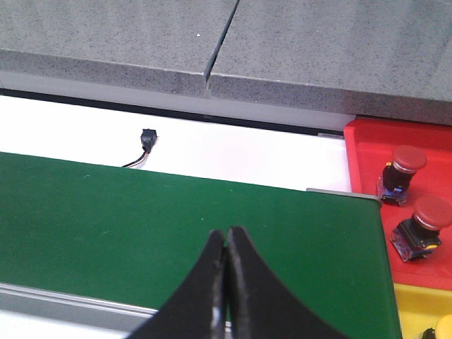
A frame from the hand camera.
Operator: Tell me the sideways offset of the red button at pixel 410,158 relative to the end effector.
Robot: 20.9 cm to the right
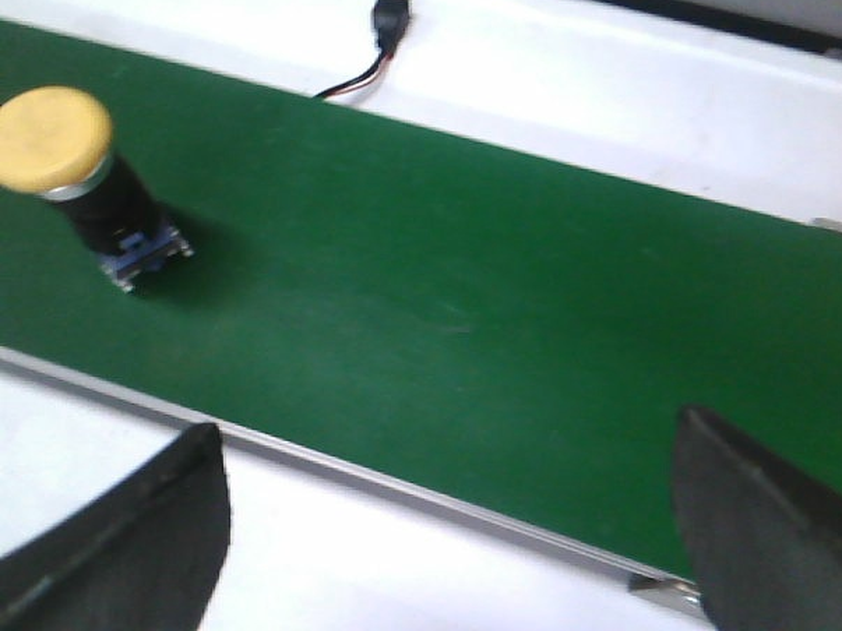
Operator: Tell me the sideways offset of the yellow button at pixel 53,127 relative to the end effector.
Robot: 11.7 cm to the left
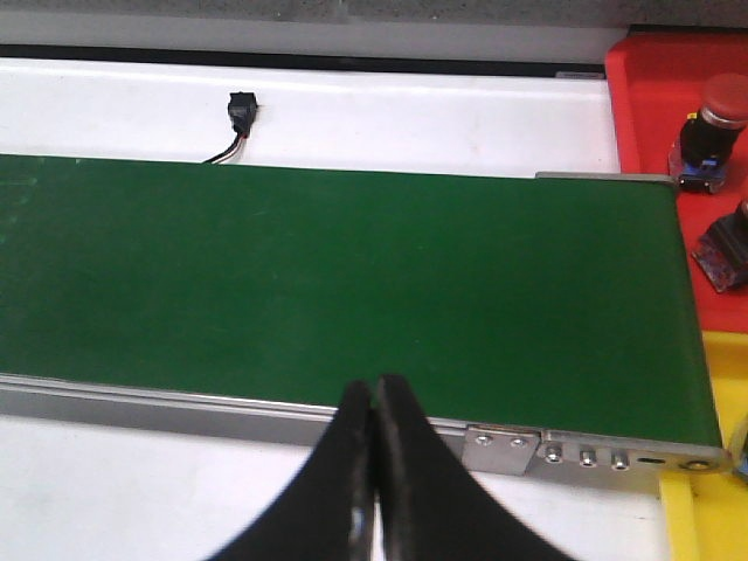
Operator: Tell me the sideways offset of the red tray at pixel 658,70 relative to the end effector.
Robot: 22.1 cm to the right
